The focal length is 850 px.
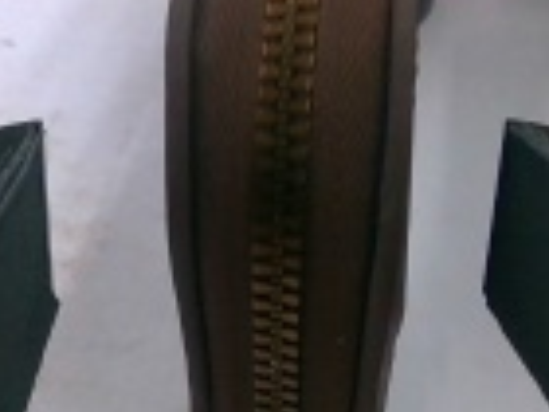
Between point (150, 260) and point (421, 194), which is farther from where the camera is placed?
point (421, 194)

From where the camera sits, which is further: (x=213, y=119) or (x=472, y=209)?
(x=472, y=209)

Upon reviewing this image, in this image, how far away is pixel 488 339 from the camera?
0.719ft

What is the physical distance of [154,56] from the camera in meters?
0.282

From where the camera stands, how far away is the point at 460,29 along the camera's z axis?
31.9 cm

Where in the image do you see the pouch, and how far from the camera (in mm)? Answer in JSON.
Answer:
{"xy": [288, 158], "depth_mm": 97}

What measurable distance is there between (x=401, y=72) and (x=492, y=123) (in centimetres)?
19.3

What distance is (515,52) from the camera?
312 mm

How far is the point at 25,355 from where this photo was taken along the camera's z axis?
0.093 metres

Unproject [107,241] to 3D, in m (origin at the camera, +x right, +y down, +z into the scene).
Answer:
(-0.044, 0.009, 0.223)

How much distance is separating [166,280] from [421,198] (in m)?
0.081

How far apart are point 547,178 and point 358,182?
0.021m

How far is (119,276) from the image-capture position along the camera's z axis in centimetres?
21.5

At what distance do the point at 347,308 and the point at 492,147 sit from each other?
0.182 m

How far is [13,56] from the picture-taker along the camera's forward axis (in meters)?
0.273

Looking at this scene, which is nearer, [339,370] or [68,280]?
[339,370]

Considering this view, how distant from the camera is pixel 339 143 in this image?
9.6cm

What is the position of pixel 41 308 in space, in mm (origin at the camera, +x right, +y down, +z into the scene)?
(-28, 12, 100)
